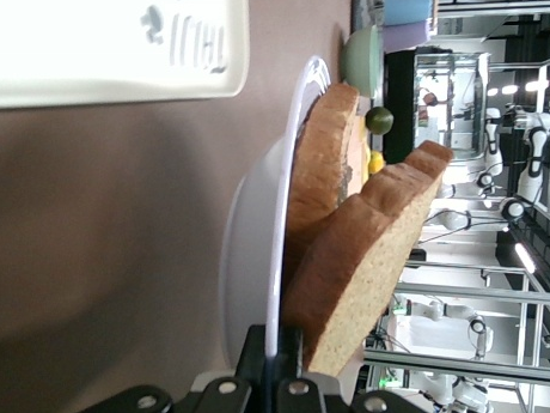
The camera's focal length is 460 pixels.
- Say how far the plate near (x=258, y=248) is from the surface at (x=323, y=76).
- Somewhere around 95 mm.
- Which is at a greater distance from the camera, the surface at (x=207, y=150) or the plate near (x=258, y=248)?
- The surface at (x=207, y=150) is further away.
- Give the depth of the surface at (x=316, y=411) relative to the camera.
- 109 mm or so.
- Work out whether the surface at (x=337, y=299) or the surface at (x=218, y=156) is the more distant one.
- That would be the surface at (x=218, y=156).
- For this image, determine the depth of the surface at (x=323, y=76).
- It's roughly 211 mm from the lens.
